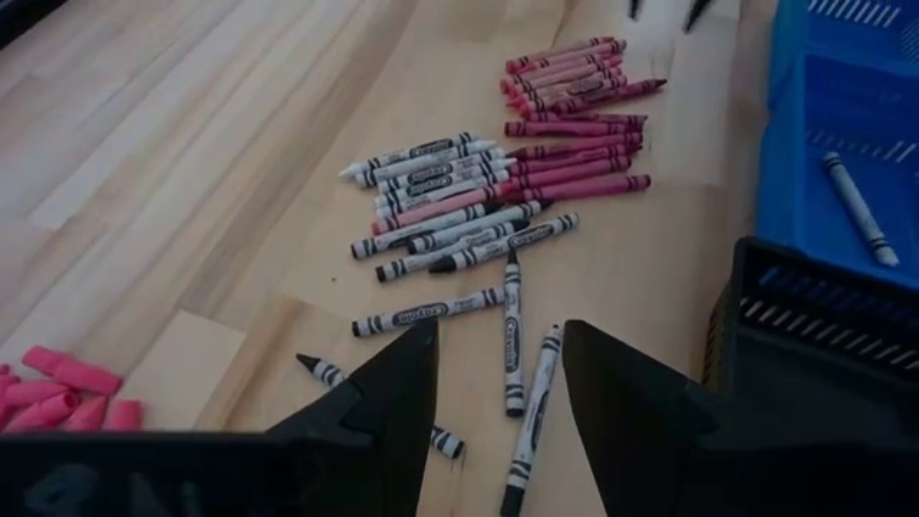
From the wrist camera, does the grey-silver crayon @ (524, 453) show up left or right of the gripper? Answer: right
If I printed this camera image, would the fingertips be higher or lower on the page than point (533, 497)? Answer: higher
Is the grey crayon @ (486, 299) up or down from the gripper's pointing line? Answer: down
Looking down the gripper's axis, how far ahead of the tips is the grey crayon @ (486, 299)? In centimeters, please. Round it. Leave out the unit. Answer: 13
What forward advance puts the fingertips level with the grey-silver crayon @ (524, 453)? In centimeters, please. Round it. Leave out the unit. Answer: 7
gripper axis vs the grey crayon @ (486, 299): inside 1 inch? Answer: no
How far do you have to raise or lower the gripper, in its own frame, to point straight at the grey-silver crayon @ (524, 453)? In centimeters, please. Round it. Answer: 9 down
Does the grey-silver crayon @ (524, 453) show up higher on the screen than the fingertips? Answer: no
